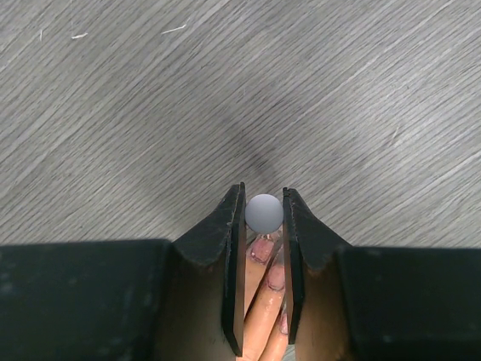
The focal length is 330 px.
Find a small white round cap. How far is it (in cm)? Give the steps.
Pixel: (264, 209)
Edges: (264, 194), (264, 233)
Size in pixels = 233 − 194 = 39 px
Real size ≈ 1.5 cm
Depth = focal length × real size ÷ size in pixels = 330 × 1.5 ÷ 39 = 12.7 cm
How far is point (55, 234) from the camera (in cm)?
18.1
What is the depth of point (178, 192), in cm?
17.4
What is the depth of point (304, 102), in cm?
16.3
